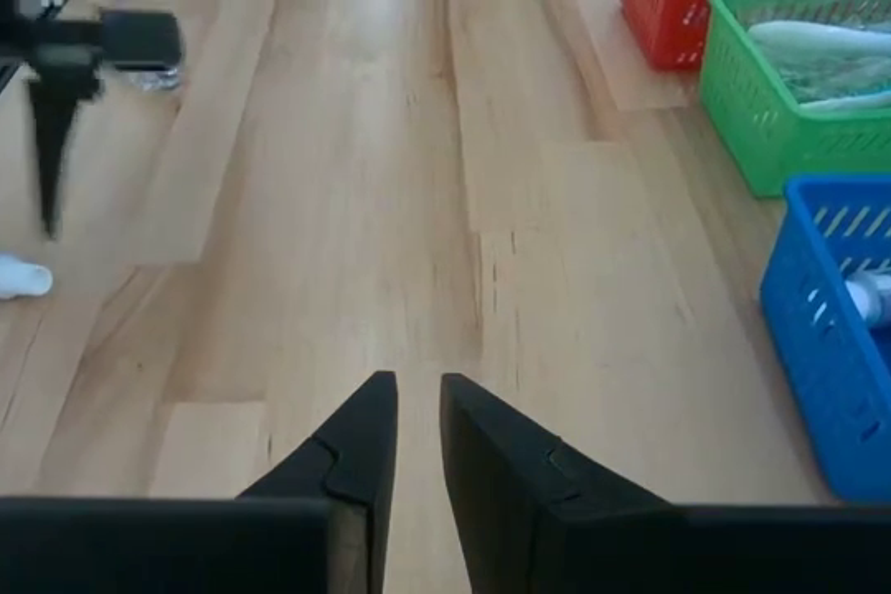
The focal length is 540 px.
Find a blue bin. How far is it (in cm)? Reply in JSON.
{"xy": [843, 233], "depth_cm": 20.4}
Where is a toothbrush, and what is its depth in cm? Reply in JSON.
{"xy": [792, 35], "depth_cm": 26.1}
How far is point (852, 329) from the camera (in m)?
0.16
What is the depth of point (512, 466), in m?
0.07
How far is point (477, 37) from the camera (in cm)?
37.2
